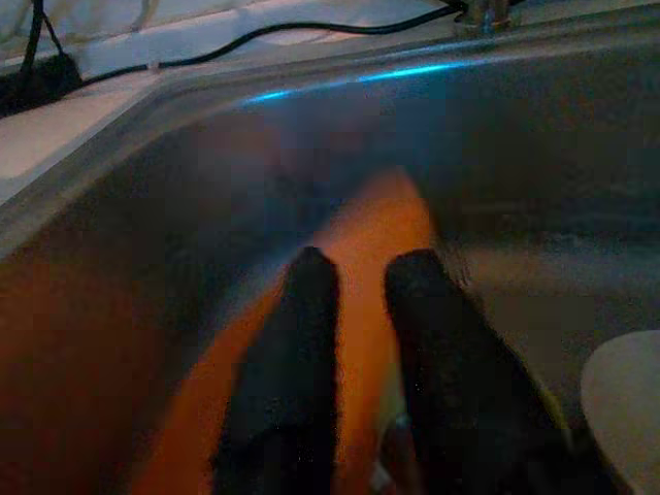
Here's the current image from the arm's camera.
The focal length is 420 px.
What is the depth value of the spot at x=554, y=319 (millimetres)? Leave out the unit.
299
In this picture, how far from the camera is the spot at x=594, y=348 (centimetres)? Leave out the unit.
27.4
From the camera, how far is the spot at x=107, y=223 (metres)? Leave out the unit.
0.257
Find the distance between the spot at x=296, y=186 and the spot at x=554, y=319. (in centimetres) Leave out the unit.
21.8
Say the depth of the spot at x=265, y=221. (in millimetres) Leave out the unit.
346
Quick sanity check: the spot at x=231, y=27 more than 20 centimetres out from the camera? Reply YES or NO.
YES
